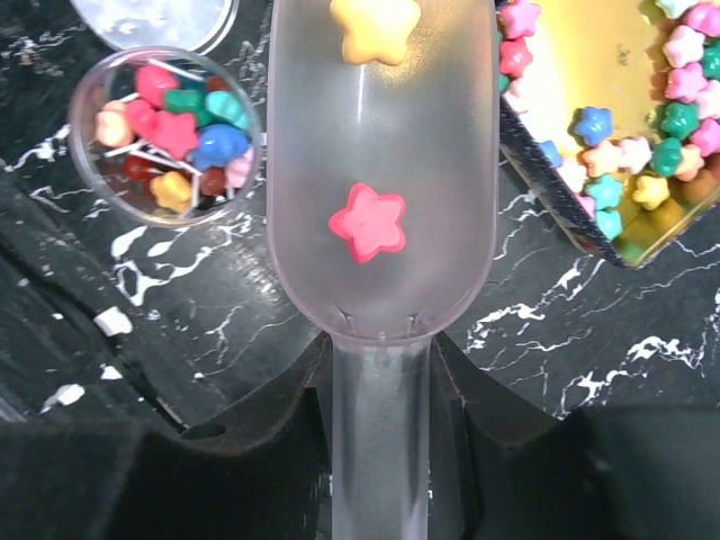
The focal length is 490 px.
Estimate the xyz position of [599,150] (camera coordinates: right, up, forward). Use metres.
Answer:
(0.151, 0.076, 0.299)

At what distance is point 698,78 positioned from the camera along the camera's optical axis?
289mm

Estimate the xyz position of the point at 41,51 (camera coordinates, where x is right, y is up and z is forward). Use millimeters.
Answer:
(-169, 116, 269)

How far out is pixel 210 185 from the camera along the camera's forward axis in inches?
10.39

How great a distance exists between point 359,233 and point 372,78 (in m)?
0.04

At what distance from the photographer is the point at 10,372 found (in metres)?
0.31

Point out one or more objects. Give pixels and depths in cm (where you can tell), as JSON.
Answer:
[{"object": "small clear jar", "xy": [83, 96]}, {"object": "pink star candy", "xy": [368, 222], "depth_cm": 12.6}, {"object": "gold tin", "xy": [610, 56], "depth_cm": 29.5}, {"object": "translucent scoop", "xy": [381, 146], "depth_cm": 13.1}]

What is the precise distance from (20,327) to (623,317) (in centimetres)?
40.2

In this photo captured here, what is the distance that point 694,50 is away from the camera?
284 mm

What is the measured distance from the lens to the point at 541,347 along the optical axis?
0.34 metres

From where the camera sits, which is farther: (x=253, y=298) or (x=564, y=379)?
(x=564, y=379)

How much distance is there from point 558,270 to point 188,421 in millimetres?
274

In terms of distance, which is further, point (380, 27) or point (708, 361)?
point (708, 361)

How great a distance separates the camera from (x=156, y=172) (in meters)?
0.27

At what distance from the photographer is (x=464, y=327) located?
1.098 feet

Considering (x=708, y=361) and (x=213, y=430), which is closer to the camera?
(x=213, y=430)

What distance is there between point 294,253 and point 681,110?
296 millimetres

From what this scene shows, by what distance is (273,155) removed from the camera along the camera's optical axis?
126 millimetres
